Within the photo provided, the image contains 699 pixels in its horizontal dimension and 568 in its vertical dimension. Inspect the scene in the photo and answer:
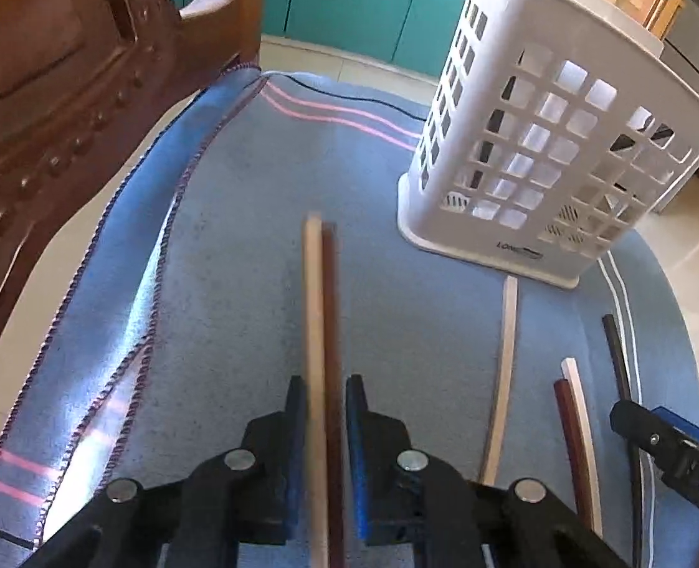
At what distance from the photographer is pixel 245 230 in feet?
0.585

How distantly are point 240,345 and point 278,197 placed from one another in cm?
8.5

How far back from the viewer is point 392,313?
18.4 cm

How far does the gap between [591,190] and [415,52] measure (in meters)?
1.373

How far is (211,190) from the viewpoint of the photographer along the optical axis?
177mm

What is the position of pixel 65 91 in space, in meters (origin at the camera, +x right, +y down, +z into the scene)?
(-0.088, -0.062, 0.085)

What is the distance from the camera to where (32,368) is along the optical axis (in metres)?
0.113

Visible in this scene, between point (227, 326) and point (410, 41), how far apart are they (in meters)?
1.437

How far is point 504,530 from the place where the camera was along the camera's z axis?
0.062 metres

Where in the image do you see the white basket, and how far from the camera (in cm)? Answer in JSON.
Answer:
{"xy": [547, 141], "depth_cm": 14.8}

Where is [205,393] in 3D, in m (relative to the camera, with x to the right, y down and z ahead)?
(-0.055, 0.042, 0.135)

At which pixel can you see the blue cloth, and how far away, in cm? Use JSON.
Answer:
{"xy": [229, 291], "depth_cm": 16.0}

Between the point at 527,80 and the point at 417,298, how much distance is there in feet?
0.386

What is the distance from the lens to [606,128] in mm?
133

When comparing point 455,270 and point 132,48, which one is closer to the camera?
point 132,48

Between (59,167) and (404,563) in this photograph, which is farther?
(404,563)

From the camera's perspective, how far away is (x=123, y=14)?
0.094 m

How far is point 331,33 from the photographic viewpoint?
1.216 m

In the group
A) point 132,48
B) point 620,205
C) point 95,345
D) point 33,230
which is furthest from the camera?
point 620,205
